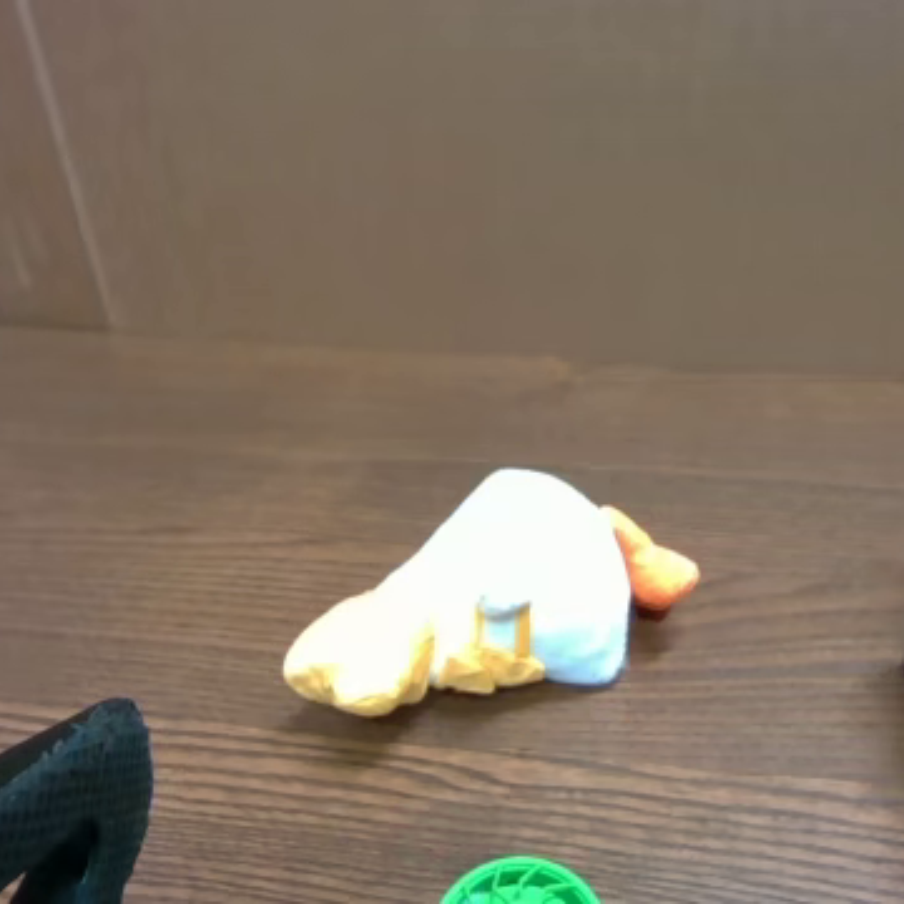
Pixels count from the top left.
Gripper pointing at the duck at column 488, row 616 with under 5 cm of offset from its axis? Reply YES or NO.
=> NO
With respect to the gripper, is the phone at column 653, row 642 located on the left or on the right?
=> The camera can't see the phone from here.
